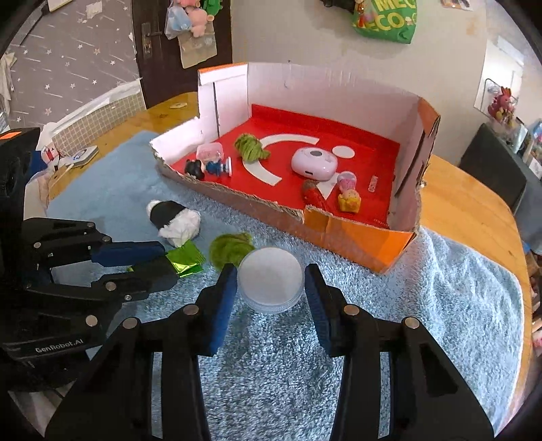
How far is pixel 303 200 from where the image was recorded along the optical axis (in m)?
0.200

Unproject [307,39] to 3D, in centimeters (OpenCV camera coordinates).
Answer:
(24.1, -111.7, 95.3)

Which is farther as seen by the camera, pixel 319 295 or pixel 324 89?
pixel 324 89

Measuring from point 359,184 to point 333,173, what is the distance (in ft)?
0.115

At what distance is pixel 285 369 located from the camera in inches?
4.12

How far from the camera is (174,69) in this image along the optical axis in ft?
3.311

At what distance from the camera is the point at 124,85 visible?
0.770 m

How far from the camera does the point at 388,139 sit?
24.7 centimetres

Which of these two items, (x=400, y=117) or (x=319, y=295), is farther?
(x=400, y=117)

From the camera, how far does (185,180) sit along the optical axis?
201mm

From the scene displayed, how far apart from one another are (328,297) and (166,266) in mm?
112

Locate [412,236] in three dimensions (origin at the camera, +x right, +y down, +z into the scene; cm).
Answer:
(9.1, 1.2, 11.0)

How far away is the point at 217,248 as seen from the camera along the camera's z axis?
0.147m

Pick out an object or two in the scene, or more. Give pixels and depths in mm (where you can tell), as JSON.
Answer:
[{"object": "small clear case", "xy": [209, 150]}, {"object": "wooden table", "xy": [474, 210]}, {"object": "round white lidded jar", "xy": [270, 279], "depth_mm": 109}, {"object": "green fuzzy ball", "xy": [250, 148], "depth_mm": 229}]

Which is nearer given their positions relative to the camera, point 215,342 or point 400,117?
point 215,342

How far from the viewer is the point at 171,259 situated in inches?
5.56

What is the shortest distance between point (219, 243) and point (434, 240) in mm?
207

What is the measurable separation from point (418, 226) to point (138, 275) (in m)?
0.183
